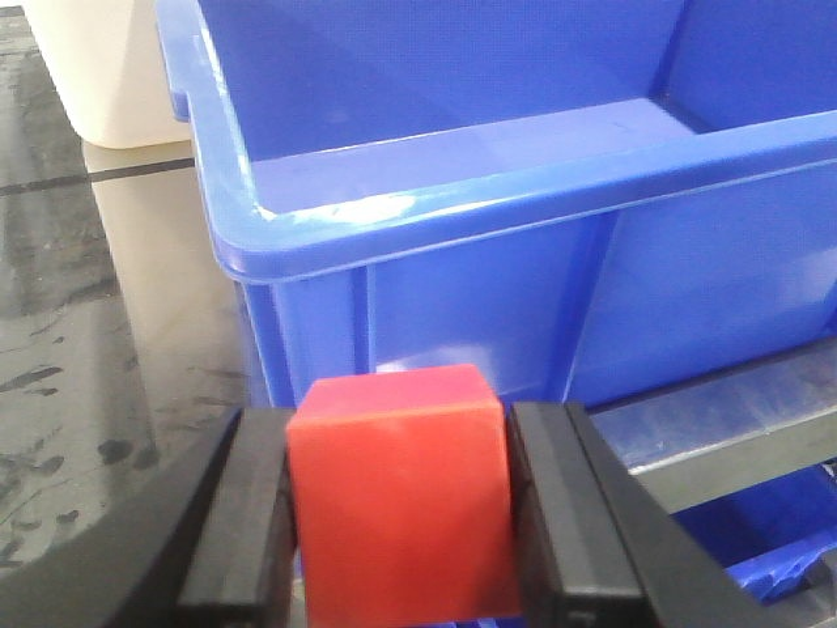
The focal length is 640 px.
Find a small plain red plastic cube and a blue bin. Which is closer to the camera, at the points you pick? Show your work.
Small plain red plastic cube: pixel (399, 467), depth ≈ 9.9 cm
Blue bin: pixel (573, 196), depth ≈ 22.9 cm
Comparison: 9.9 < 22.9
Answer: small plain red plastic cube
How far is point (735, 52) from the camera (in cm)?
55.0
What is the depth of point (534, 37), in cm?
55.6
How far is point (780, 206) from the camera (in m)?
0.289
